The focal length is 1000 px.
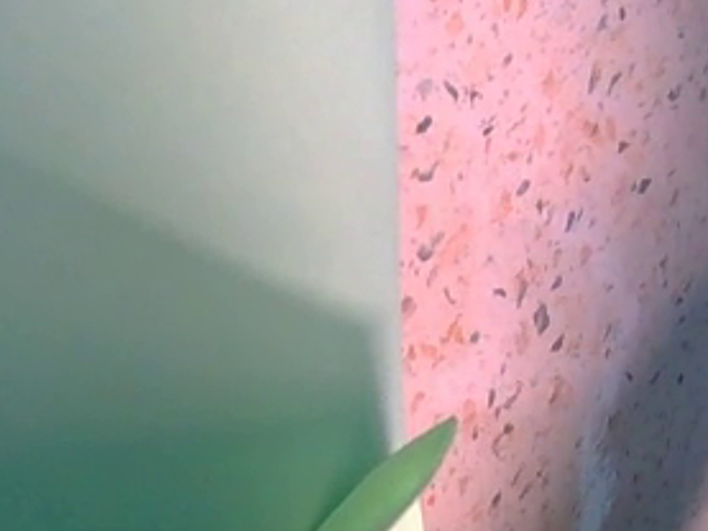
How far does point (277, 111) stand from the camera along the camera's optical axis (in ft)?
0.259

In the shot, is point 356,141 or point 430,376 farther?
point 430,376

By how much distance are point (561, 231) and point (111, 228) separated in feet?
0.233

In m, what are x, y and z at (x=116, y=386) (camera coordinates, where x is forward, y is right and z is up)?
(0.072, -0.018, -0.009)

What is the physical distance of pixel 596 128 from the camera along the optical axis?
0.126 meters

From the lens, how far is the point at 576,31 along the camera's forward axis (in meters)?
0.115

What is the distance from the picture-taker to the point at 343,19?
8.2 centimetres

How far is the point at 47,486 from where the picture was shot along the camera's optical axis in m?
0.069

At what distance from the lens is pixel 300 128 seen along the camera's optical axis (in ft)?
0.268

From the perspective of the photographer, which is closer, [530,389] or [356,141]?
[356,141]

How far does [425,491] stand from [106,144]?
2.58 inches

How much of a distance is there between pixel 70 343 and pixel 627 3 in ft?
0.276

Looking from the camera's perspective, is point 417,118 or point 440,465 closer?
point 417,118

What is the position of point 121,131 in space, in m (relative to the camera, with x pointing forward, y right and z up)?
(0.067, -0.016, 0.009)

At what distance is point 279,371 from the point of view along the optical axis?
8.8cm

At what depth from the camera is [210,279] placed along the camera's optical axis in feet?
0.255

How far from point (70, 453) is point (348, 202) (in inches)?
1.32

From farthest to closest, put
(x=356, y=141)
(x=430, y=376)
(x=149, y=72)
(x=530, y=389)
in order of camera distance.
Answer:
(x=530, y=389) > (x=430, y=376) > (x=356, y=141) > (x=149, y=72)

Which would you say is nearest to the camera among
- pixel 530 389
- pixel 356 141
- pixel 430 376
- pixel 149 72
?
pixel 149 72

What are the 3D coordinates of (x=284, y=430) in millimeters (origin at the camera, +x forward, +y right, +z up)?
(91, -6, -15)

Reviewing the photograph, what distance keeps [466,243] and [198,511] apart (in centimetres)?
4.2

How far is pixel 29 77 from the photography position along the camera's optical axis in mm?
60

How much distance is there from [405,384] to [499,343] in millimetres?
19
